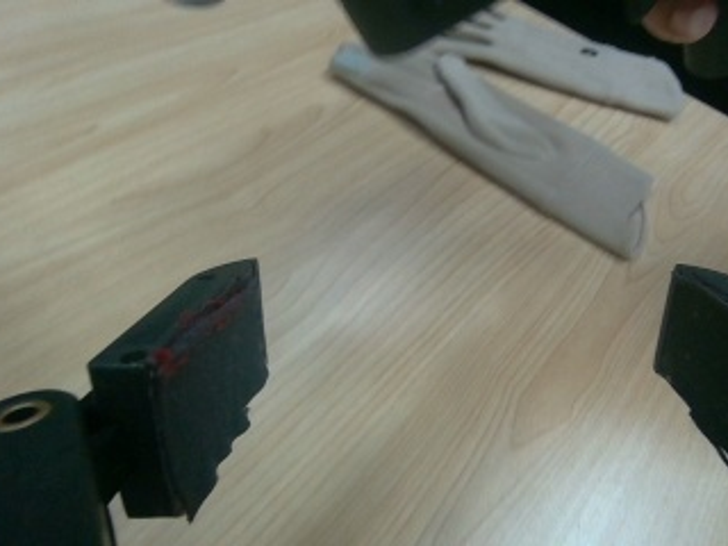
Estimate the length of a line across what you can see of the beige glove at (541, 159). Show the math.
Real size ≈ 23.3 cm
Opposite edges: (354, 46), (646, 223)
Apparent size = √((646 - 354)² + (223 - 46)²) = 341 px
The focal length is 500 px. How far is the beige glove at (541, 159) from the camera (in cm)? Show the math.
Distance from the camera = focal length · real size / apparent size = 500 · 23.3 / 341 = 34.2 cm
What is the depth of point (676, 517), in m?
0.206
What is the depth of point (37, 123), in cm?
27.4
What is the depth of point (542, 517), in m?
0.197
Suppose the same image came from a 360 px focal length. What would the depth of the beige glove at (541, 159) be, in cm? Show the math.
Distance from the camera = focal length · real size / apparent size = 360 · 23.3 / 341 = 24.6 cm
